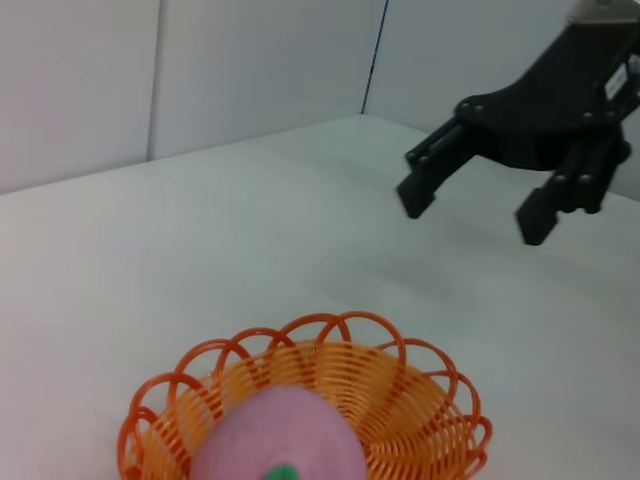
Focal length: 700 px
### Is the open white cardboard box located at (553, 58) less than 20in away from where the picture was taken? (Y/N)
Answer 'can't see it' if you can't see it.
can't see it

